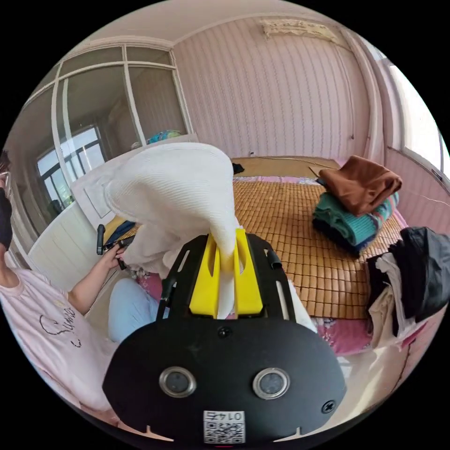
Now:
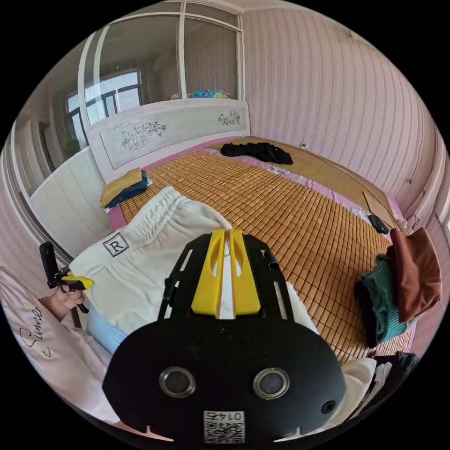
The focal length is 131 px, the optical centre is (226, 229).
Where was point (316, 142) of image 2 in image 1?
[261, 146]
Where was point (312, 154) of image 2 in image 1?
[260, 157]
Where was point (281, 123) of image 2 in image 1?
[228, 141]
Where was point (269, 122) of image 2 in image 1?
[218, 145]
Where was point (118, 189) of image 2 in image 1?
[112, 229]
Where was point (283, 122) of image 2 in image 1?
[230, 140]
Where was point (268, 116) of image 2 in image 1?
[216, 139]
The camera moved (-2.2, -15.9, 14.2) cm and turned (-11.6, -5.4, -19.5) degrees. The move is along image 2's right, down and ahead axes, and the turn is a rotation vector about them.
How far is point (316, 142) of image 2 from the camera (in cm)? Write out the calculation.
Same point in image 1: (261, 146)
Lens distortion: too large to triangulate
Estimated depth: about 107.3 cm
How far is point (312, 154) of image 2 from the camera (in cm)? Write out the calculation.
Same point in image 1: (260, 157)
Lens distortion: too large to triangulate
Estimated depth: about 110.3 cm
